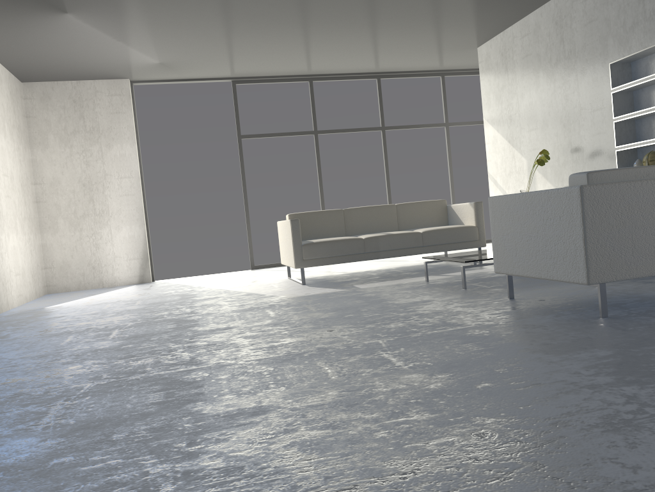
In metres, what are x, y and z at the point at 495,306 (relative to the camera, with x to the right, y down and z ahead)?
(0.91, 0.33, 3.06)

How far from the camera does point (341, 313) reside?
332 centimetres

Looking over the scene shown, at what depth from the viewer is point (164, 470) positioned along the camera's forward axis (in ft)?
4.38

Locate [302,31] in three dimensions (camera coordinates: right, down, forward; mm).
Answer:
(-252, -2196, 5804)

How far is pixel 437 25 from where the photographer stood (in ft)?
19.9

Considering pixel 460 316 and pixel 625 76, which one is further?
pixel 625 76

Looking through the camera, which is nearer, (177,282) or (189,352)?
(189,352)

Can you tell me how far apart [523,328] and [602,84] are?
139 inches

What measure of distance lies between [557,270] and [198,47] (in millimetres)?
4688

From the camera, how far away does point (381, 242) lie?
519cm

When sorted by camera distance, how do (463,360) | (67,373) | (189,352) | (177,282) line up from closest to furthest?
(463,360) < (67,373) < (189,352) < (177,282)

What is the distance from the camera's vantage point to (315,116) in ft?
25.0

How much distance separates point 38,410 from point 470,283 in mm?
2959

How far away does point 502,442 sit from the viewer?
1.30m

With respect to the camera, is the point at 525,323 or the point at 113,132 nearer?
the point at 525,323

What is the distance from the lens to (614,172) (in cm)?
257

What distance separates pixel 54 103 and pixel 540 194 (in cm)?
601

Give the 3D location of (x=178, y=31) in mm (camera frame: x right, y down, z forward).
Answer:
(-1432, -2066, 5461)

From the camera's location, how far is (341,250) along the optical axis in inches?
201

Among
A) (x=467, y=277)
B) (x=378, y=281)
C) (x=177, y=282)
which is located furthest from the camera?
(x=177, y=282)

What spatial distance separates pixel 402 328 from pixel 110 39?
4.43 meters

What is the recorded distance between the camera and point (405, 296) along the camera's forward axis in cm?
376

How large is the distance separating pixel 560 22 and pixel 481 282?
3052mm
